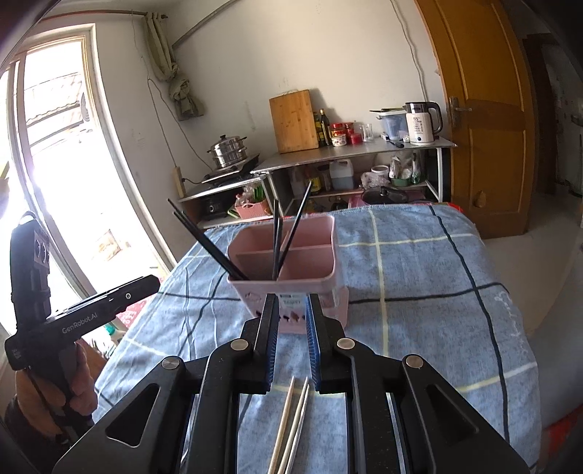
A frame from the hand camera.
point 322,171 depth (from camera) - 5.0 feet
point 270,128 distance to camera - 5.1 feet
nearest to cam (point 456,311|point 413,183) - point 456,311
